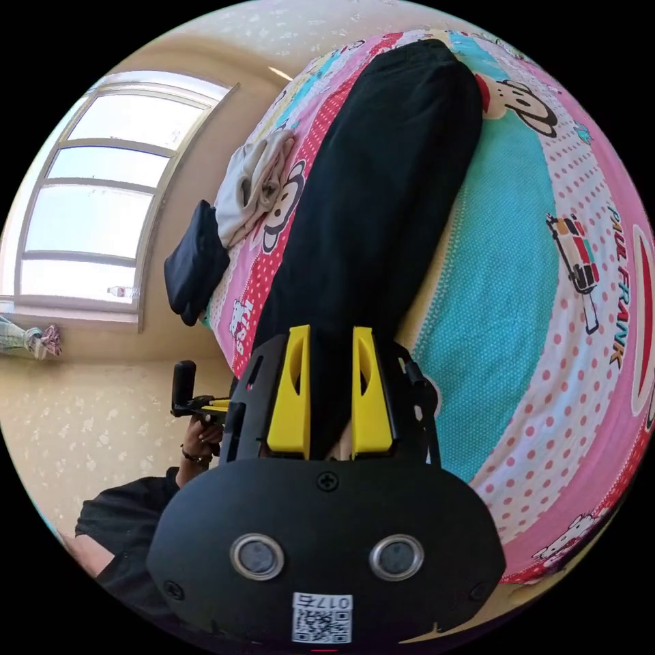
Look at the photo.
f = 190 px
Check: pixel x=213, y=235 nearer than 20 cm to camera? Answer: no
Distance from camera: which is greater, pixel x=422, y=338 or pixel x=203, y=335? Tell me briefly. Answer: Pixel x=203, y=335 is more distant.
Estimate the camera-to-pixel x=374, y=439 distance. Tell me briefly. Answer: Close to 6.1 cm.
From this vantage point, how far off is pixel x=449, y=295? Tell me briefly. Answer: Roughly 14.2 cm from the viewpoint.
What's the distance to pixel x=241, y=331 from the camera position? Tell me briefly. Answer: Depth: 35.2 cm.
